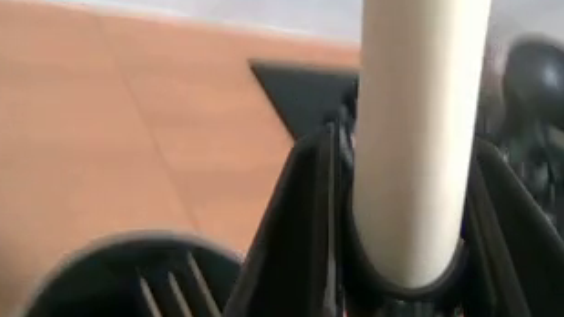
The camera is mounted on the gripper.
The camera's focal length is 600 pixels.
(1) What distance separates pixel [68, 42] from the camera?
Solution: 0.624 metres
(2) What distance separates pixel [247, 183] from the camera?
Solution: 0.635 metres
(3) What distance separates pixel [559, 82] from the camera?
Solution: 0.980 metres
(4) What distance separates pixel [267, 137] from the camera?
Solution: 0.704 metres
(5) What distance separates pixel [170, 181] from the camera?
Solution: 0.578 metres
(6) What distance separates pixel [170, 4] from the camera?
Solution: 0.748 metres
